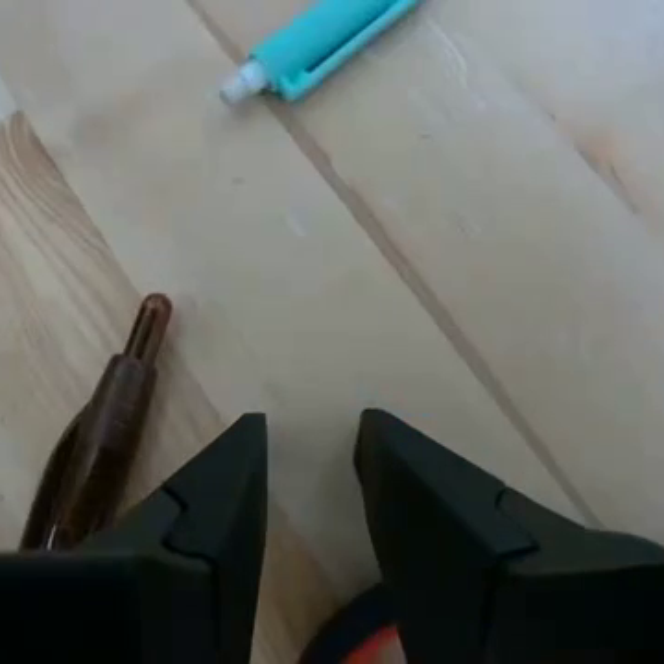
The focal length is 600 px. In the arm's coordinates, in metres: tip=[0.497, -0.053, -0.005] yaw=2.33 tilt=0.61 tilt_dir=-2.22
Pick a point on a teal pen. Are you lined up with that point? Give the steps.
Teal pen: pixel (307, 48)
Where the gripper would land, going straight down: (319, 442)
Gap right in the picture ≈ -0.001 m
Gap up in the picture ≈ 0.078 m
Picture right, in the arm's axes = (cos(yaw), sin(yaw)) = (cos(2.33), sin(2.33)) = (-0.688, 0.725)
Picture up, in the arm's axes = (-sin(yaw), cos(yaw)) = (-0.725, -0.688)
Move = gap right * picture right + gap up * picture up = -0.001 * (-0.688, 0.725) + 0.078 * (-0.725, -0.688) = (-0.056, -0.054) m
Target = tip + move = (0.497, -0.053) + (-0.056, -0.054) = (0.441, -0.107) m
Distance to move = sqrt((-0.056)^2 + (-0.054)^2) = 0.078 m
Lined up (within 0.02 m)? 0.078 >= 0.02, so no
